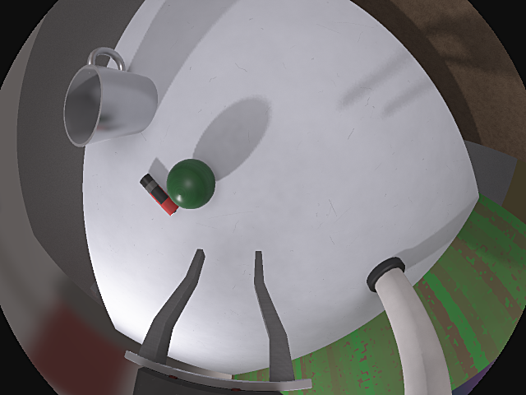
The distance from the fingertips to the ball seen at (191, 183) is eight centimetres.
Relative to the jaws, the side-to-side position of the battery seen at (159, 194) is eleven centimetres to the left.
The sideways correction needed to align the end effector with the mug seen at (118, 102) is eleven centimetres to the left.
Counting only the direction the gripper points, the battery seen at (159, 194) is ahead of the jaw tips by eight centimetres.
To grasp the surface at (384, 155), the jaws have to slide right.
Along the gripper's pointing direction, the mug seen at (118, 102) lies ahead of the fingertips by four centimetres.
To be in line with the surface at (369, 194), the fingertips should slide eighteen centimetres to the right.
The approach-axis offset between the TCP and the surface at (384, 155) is ten centimetres.
